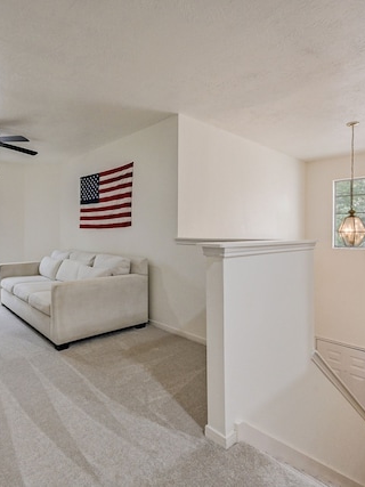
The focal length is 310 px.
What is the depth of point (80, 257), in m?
4.590
